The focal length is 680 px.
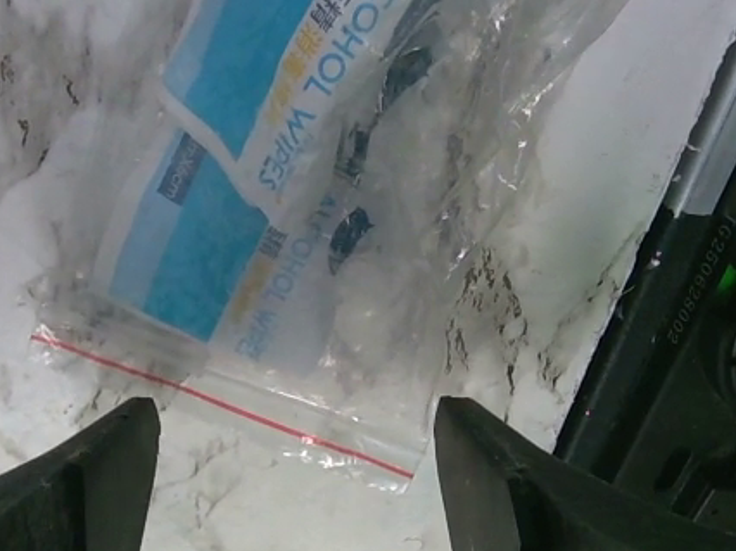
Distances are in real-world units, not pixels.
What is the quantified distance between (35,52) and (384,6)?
0.065m

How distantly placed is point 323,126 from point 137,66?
0.043 m

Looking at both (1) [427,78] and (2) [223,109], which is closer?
(2) [223,109]

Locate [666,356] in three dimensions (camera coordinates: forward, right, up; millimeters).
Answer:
(172, 74, -20)

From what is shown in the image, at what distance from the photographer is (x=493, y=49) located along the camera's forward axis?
13.1cm

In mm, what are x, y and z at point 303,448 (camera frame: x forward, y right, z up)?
(171, -17, -44)

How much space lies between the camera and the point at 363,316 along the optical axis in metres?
0.155

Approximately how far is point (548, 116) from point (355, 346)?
65 mm

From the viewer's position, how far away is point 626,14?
0.434 ft

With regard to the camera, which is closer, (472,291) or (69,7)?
(69,7)

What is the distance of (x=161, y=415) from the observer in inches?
6.30

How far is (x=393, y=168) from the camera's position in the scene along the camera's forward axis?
139 millimetres

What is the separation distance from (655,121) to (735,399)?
0.072 meters

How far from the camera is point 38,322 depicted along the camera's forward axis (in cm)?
14.3

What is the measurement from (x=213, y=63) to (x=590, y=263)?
0.309 feet

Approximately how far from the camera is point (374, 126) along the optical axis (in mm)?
131

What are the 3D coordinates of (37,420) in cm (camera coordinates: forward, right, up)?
(15.5, -7.9, -3.4)

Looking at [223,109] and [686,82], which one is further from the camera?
[686,82]

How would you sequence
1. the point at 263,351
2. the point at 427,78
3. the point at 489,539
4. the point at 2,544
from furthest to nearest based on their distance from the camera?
the point at 263,351, the point at 427,78, the point at 489,539, the point at 2,544

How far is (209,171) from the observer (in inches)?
4.95

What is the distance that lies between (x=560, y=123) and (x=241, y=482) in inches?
4.57

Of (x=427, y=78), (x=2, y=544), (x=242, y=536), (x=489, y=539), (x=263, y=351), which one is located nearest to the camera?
(x=2, y=544)

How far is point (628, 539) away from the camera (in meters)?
0.072
